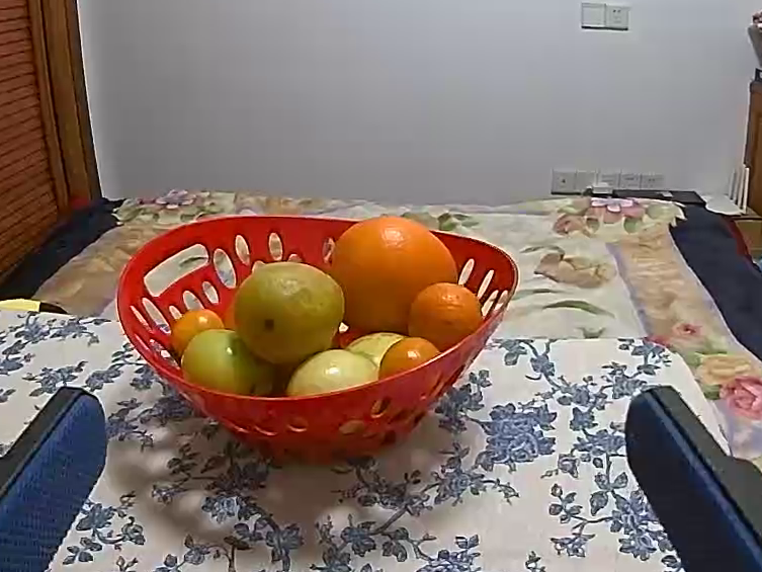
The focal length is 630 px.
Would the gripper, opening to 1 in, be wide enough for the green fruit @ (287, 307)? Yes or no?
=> no
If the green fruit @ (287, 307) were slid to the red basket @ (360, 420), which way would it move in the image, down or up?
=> down
